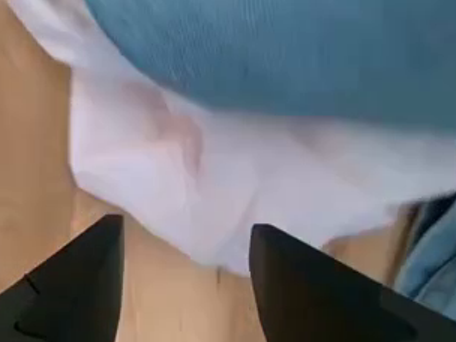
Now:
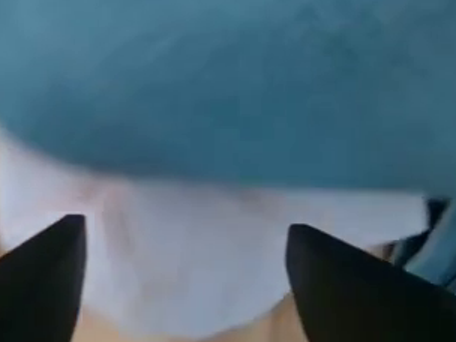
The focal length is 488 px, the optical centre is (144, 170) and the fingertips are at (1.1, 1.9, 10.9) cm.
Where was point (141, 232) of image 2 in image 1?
[207, 170]
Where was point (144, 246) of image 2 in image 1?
[215, 181]
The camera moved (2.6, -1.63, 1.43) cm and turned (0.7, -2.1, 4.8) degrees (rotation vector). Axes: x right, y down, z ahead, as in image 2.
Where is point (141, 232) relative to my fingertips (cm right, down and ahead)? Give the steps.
In image 1: (207, 170)
Lens distortion: small
With the camera's turn undone = (207, 170) rotated by (-0.7, 2.1, -4.8) degrees = (225, 170)
Disparity in x = 225 - 141 = 84 px
Pixels from centre = 225 - 144 = 81 px
Depth = (focal length * move right - pixels from centre * move ahead) / disparity = (488 * 2.6 - 81 * 1.43) / 84 = (1268.8 - 115.83) / 84 = 1152.97 / 84 = 13.7 cm
Right of the camera = (x - centre x) * depth / focal length = (141 - 144) * 13.7 / 488 = -0.1 cm
Down from the camera = (y - centre y) * depth / focal length = (232 - 170) * 13.7 / 488 = 1.7 cm
Offset = (right, down, depth) - fingertips = (-0.1, 1.7, 13.7) - (1.1, 1.9, 10.9) = (-1.2, -0.2, 2.8) cm
Is that point where the fingertips would close? no
